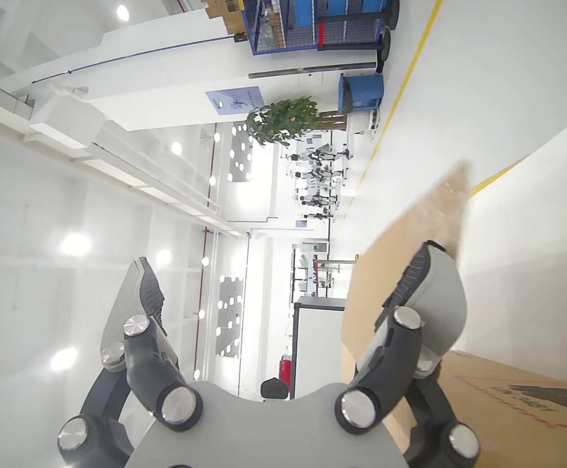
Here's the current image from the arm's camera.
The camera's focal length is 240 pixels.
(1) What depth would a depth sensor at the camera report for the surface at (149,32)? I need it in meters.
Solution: By my estimate, the surface at (149,32) is 3.75 metres from the camera.
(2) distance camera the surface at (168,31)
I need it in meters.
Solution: By my estimate, the surface at (168,31) is 3.66 metres from the camera.
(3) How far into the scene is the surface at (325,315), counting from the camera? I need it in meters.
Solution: The estimated depth of the surface at (325,315) from the camera is 0.90 metres.
